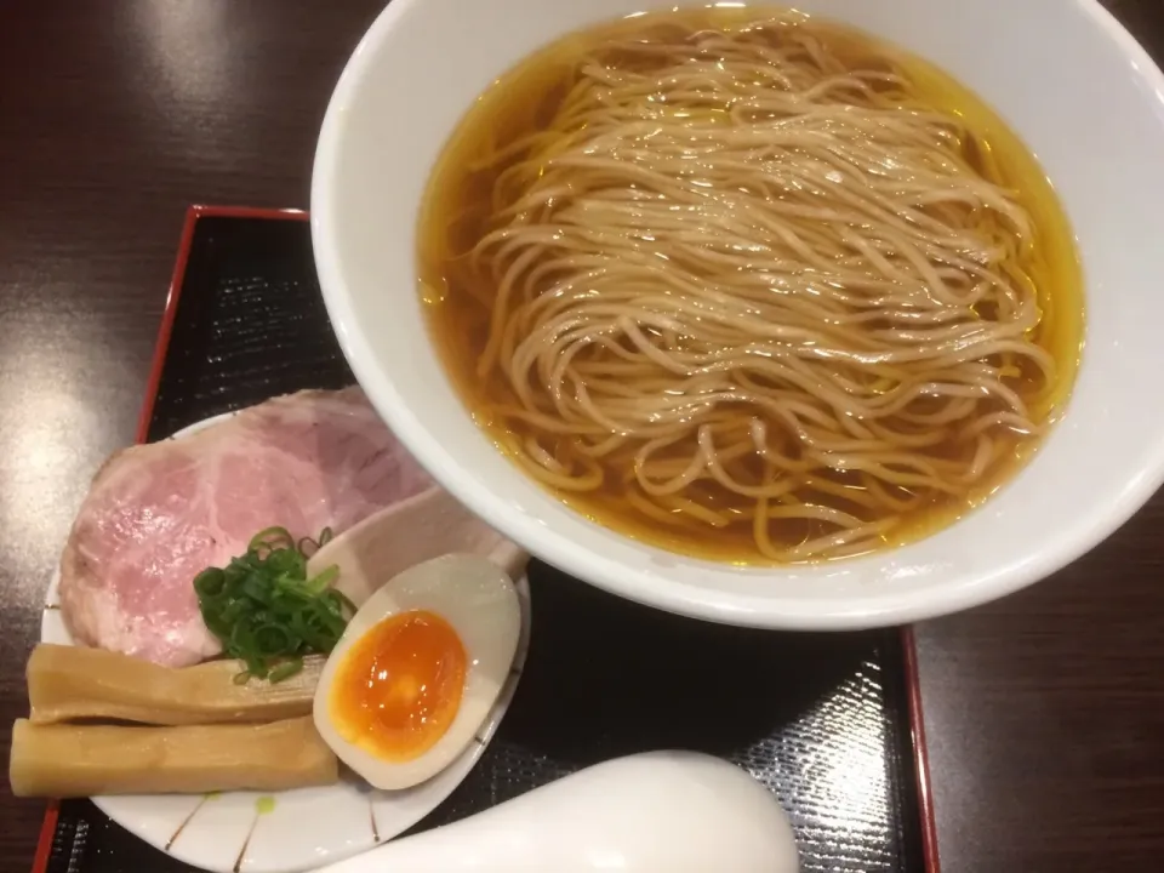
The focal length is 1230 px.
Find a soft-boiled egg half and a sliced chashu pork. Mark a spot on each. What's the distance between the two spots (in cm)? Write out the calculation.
Soft-boiled egg half: at (420, 671), depth ≈ 26.9 cm
Sliced chashu pork: at (221, 512), depth ≈ 29.2 cm
Offset in the image plane ≈ 6.0 cm
Depth offset = 29.2 - 26.9 = 2.3 cm
Straight-line distance = sqrt(offset in the image plane^2 + depth offset^2) = sqrt(6.0^2 + 2.3^2) = 6.4 cm
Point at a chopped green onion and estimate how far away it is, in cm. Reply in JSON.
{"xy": [273, 605], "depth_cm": 27.2}
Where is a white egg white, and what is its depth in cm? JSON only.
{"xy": [478, 634], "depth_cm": 27.0}
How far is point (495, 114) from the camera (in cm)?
27.7
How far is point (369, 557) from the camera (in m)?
0.282
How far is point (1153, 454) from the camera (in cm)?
21.4
